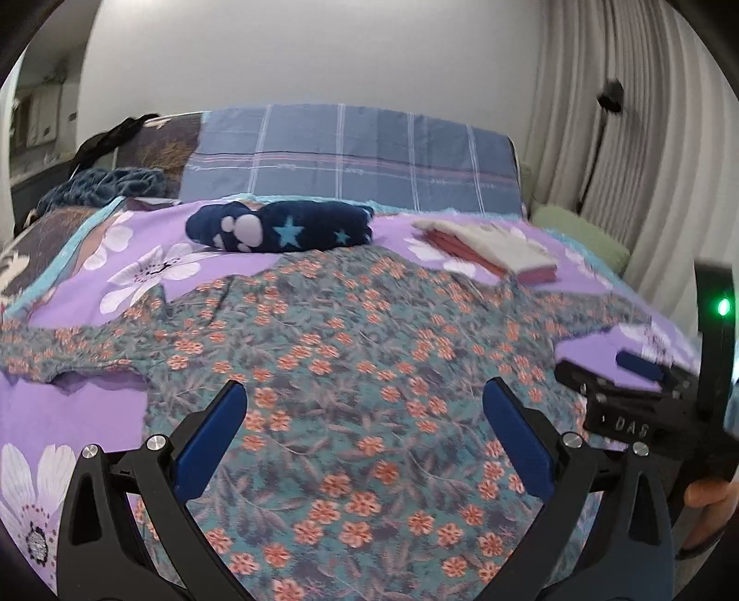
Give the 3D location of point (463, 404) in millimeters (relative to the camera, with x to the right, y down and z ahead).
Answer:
(90, 97, 240)

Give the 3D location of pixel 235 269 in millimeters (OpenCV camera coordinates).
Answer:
(-203, -47, 405)

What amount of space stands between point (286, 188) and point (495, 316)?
0.824 meters

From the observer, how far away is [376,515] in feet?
0.497

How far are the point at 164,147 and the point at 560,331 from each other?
1420mm

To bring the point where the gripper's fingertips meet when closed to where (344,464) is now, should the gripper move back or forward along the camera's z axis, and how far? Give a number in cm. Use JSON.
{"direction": "forward", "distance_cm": 5.0}

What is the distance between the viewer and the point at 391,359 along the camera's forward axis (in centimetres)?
28.5

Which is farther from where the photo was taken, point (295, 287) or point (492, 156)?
point (492, 156)

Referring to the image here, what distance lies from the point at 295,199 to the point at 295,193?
0.023 metres

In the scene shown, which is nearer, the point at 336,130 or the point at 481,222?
the point at 481,222

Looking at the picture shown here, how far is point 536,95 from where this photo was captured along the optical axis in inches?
46.08

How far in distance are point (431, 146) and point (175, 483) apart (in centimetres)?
131.6

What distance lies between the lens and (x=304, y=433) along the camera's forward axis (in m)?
0.198

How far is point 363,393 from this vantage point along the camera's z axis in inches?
9.43

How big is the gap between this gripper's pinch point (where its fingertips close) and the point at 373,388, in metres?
0.124

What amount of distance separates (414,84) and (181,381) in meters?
1.488

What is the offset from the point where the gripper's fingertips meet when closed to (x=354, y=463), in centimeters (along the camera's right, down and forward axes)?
(-0.8, 8.4, 5.1)

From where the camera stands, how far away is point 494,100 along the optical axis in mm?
1187

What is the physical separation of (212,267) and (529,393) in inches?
18.60

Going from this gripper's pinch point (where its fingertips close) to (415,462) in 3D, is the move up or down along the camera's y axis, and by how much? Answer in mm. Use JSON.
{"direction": "down", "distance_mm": 87}

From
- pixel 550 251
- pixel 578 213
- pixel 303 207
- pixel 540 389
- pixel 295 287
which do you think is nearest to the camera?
pixel 540 389

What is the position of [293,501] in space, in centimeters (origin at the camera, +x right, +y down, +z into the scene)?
(-5.0, 13.6, 15.2)

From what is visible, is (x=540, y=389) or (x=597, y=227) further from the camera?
(x=597, y=227)

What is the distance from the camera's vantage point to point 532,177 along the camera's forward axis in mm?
1328

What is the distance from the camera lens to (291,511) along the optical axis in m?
0.146

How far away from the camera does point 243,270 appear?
40.4 cm

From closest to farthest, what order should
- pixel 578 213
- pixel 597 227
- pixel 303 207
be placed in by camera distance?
pixel 303 207 < pixel 597 227 < pixel 578 213
